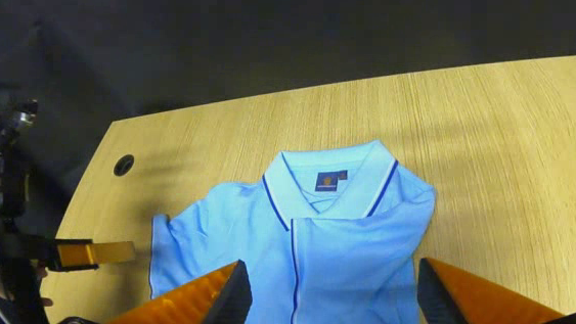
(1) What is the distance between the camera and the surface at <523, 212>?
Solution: Roughly 29.3 cm.
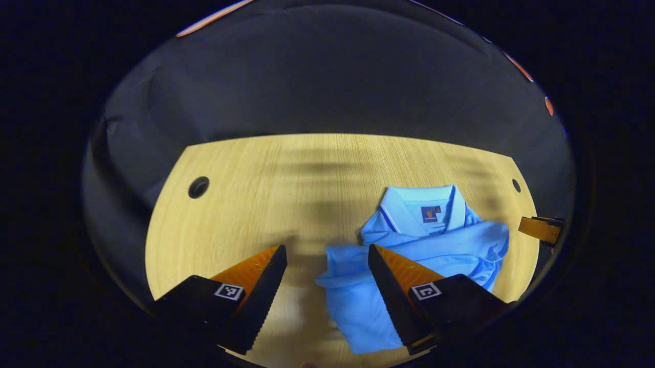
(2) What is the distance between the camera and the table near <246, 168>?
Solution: Roughly 31.7 cm.
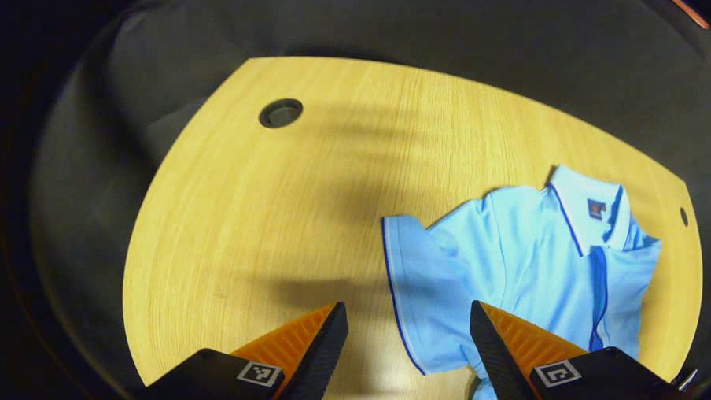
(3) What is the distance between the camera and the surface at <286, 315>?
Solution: Roughly 20.4 cm.
